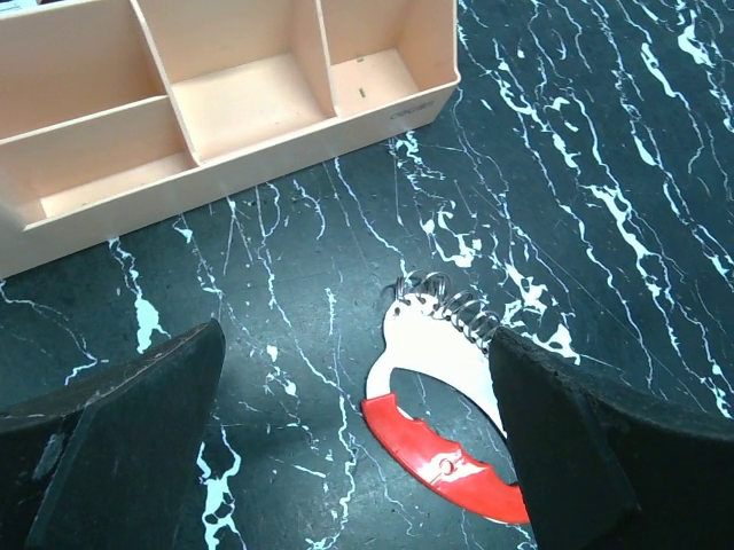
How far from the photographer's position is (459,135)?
30.9 cm

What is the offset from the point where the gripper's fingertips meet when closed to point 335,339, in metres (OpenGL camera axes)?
(-0.011, -0.016, -0.108)

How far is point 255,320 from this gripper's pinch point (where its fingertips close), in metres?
0.12

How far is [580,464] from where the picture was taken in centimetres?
8.6

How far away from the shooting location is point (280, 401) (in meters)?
0.24

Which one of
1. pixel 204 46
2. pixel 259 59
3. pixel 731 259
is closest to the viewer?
pixel 204 46

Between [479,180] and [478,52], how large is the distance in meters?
0.10

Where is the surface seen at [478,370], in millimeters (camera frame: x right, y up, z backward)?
(72, -56, -269)

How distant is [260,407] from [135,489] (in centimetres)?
15.0

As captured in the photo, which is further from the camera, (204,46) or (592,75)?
(592,75)

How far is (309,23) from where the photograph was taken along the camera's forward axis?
0.741ft

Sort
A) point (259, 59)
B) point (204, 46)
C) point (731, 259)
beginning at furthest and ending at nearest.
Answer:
point (731, 259), point (259, 59), point (204, 46)

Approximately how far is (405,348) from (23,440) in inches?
8.48

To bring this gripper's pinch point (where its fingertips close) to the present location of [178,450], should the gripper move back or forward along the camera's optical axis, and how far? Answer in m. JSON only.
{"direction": "back", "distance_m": 0.036}

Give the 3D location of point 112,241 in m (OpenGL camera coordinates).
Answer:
(-0.134, 0.020, -0.244)

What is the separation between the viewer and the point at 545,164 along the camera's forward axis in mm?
320

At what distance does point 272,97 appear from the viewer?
0.25m

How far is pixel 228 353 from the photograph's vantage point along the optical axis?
243 mm

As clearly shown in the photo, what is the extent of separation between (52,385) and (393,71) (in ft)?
0.91

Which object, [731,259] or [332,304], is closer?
[332,304]

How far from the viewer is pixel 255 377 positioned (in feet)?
0.80

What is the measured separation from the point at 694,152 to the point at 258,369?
0.37m

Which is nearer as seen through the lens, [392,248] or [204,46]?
[204,46]

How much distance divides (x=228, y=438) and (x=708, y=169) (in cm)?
40.4

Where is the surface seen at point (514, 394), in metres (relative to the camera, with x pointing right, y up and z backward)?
(0.042, -0.032, -0.122)

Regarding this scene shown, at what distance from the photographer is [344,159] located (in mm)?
286

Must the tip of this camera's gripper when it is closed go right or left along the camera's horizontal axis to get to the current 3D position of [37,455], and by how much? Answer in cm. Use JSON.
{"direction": "left", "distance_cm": 4.5}
